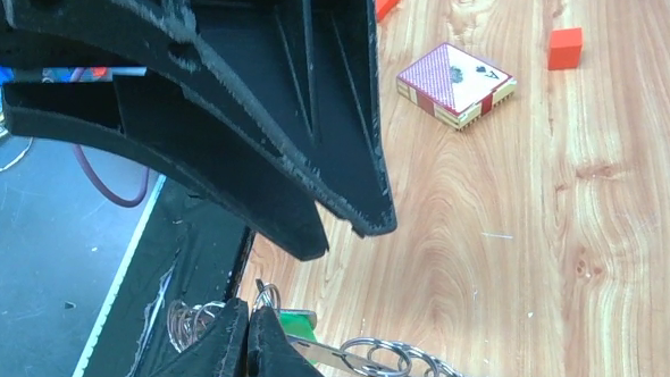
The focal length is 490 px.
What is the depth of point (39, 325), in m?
0.501
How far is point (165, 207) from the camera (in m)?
0.529
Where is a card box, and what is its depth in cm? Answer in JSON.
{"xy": [455, 83], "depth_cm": 46.3}
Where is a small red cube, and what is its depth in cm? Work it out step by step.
Pixel: (566, 48)
Endpoints: (565, 28), (565, 69)
Span in the image = 69 - 28 = 41 px
Actual span: about 3.6 cm
Distance = focal length * actual span / span in the image = 490 * 3.6 / 41 = 43.0 cm
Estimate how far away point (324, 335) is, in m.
0.394
